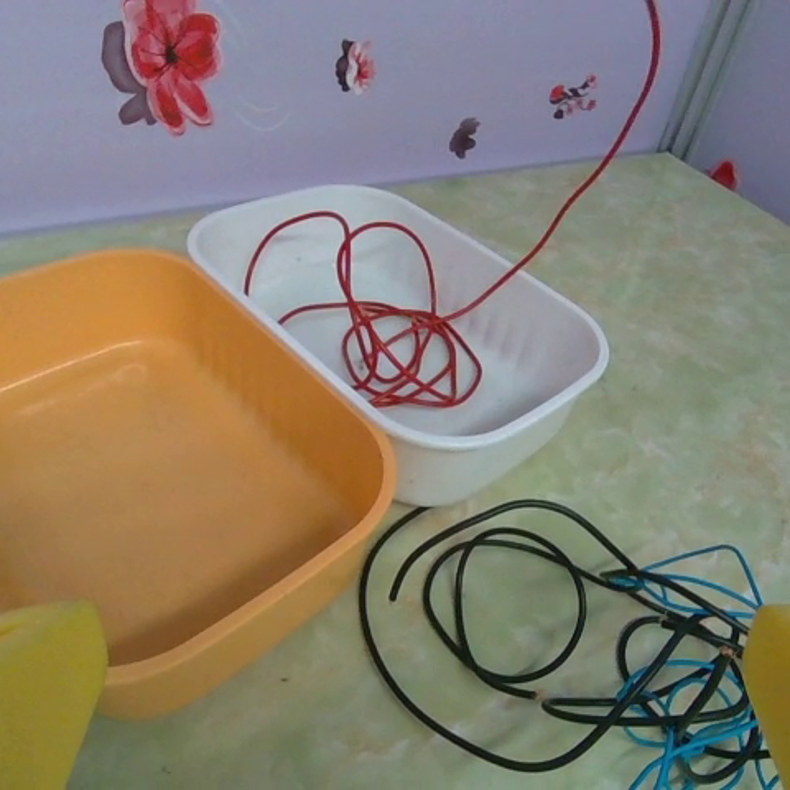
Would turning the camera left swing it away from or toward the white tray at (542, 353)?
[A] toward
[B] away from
[B]
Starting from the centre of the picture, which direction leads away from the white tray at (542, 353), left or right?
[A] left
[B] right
[A]
